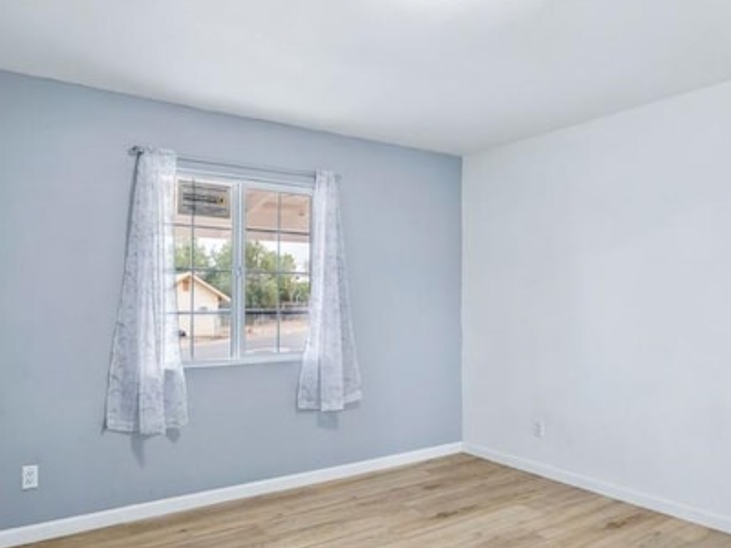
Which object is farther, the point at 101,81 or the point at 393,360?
the point at 393,360

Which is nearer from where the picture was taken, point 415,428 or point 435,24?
point 435,24

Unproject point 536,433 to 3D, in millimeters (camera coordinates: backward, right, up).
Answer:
(-4193, 1217, -1161)

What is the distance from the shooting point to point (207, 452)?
336cm

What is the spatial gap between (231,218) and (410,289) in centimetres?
154

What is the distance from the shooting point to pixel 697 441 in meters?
3.37

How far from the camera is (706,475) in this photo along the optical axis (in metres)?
3.32

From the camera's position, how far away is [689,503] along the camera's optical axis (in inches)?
133

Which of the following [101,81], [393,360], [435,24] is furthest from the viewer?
[393,360]

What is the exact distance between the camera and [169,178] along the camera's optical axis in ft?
10.7

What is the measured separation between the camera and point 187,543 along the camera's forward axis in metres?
2.81

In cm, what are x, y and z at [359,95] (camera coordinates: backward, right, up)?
(-334, -5, 102)

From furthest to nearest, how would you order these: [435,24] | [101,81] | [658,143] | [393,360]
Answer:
[393,360] > [658,143] > [101,81] > [435,24]

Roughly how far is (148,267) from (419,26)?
1.86 metres

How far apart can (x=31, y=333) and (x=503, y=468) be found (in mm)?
3327

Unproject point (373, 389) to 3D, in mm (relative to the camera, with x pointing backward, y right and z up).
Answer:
(-4180, 50, -859)

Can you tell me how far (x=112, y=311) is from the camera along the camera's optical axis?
10.0 feet

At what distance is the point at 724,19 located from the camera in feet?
8.56

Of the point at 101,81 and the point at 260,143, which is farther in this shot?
the point at 260,143

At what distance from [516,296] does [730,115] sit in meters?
1.70

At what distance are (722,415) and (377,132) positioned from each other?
269 cm

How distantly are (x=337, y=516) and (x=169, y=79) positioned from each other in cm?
261

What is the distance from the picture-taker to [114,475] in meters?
3.01
